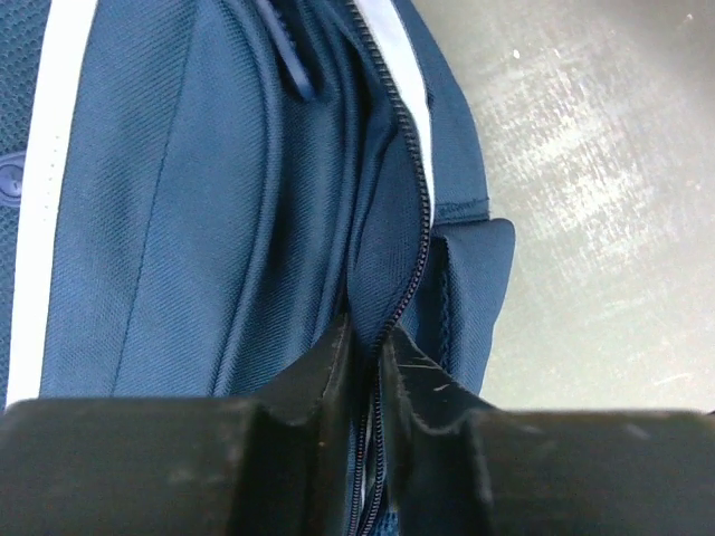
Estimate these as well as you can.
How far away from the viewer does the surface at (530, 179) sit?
about 182 millimeters
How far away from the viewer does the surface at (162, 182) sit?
about 130 millimeters
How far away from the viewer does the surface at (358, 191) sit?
about 135 millimeters
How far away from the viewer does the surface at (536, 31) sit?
about 168 millimeters
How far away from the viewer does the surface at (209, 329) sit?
about 135 millimeters
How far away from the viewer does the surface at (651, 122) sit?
about 175 millimeters
